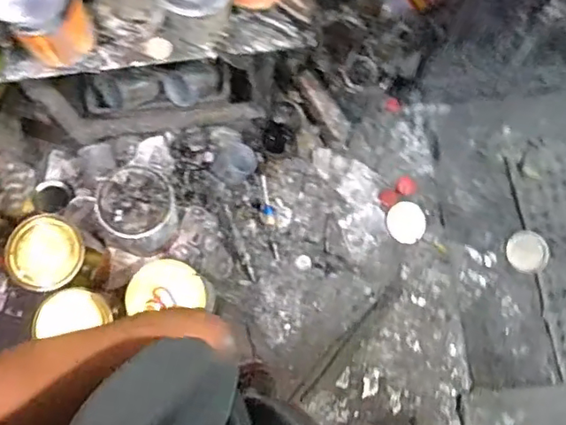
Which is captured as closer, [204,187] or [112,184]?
[112,184]

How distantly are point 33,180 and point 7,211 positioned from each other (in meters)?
0.103

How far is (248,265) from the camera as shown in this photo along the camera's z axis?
1.436 meters

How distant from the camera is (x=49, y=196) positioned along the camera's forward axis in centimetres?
148.0

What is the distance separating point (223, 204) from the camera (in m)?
1.427

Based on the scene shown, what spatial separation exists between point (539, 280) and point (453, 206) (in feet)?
0.938

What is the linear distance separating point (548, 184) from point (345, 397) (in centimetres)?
77.8

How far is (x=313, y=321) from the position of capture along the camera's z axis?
4.623ft

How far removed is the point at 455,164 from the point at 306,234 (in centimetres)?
44.6

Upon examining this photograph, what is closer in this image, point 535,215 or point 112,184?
point 112,184

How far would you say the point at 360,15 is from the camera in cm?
124.7

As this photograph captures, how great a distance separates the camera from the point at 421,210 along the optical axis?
143.1cm

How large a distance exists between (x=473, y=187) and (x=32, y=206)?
3.839 ft

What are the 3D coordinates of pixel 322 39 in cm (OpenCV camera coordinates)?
(9.0, -39.7, 128.3)

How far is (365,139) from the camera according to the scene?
147.1cm

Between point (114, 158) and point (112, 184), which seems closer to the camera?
point (112, 184)

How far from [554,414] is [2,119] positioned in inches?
60.17

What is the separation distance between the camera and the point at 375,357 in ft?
4.592

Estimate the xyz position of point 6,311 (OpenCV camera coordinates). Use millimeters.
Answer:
(-700, 250, 1415)

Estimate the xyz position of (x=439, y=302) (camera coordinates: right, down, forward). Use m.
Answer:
(0.402, 0.231, 1.439)

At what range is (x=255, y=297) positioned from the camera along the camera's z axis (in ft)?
4.668
